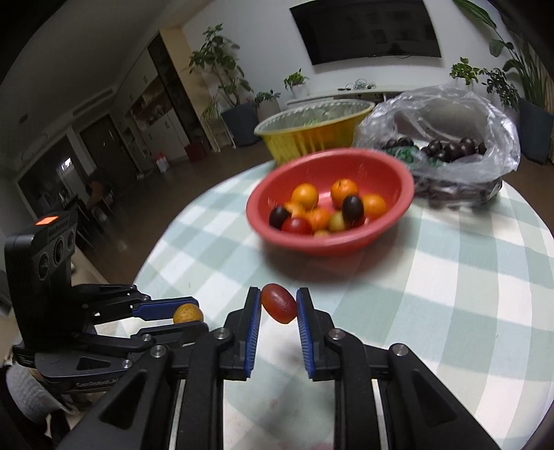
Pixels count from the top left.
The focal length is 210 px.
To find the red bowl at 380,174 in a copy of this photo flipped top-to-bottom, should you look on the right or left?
right

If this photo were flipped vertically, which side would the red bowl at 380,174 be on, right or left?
right

